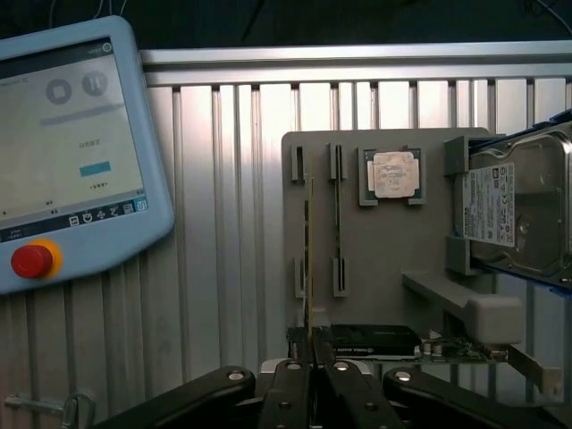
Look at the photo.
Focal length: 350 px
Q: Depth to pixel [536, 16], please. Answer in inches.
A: That's 46.1 inches.
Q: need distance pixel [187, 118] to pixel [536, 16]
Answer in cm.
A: roughly 137.5 centimetres
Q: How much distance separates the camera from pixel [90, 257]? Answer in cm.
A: Roughly 31.8 centimetres.
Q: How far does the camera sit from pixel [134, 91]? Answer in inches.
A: Approximately 12.6 inches.
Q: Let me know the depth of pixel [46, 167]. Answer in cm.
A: Approximately 32.5 centimetres.
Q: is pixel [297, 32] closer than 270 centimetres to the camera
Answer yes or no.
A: yes
